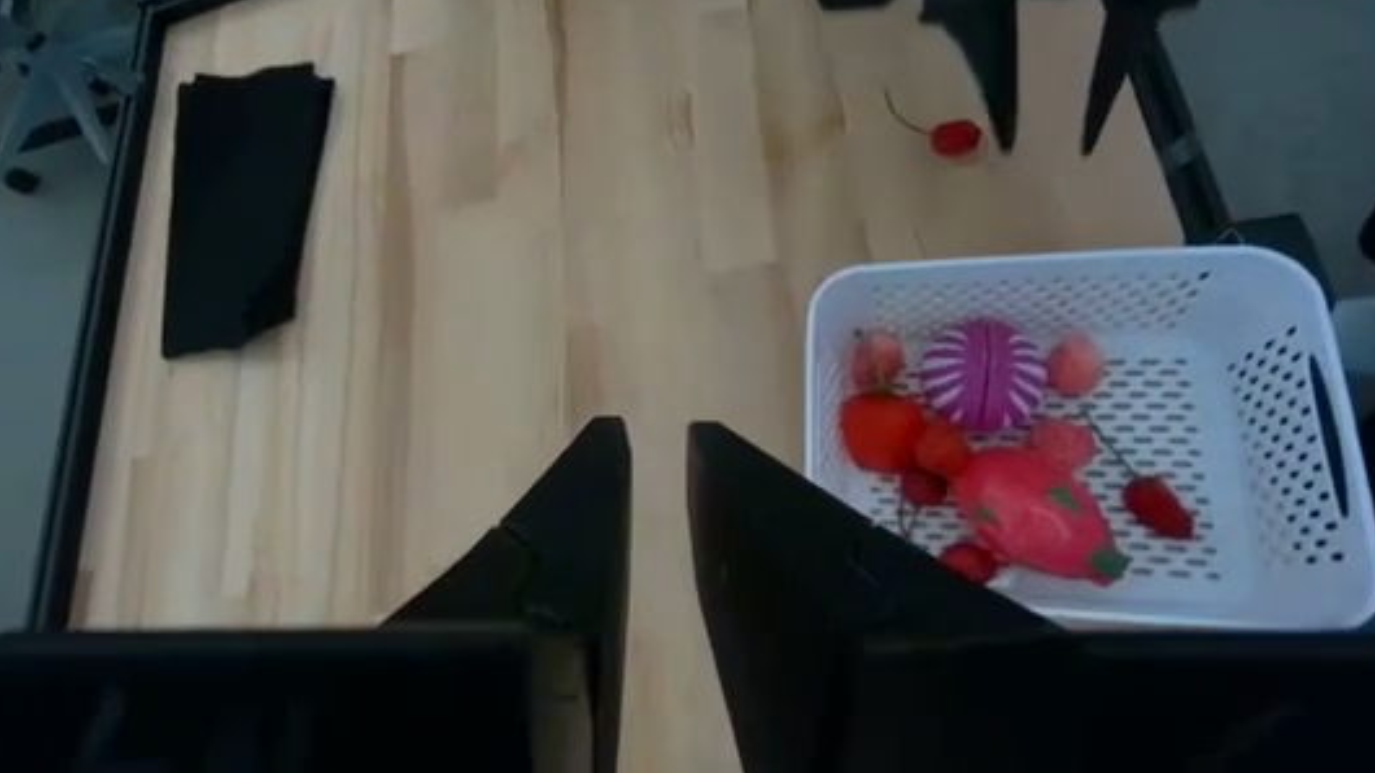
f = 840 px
Not the length, the width: how wide is the produce at (1031, 509)?
(A) 7cm (B) 18cm (C) 5cm (D) 11cm
Answer: C
Range to the produce at (1031, 509)?
(A) 74cm (B) 148cm (C) 37cm (D) 18cm
Answer: C
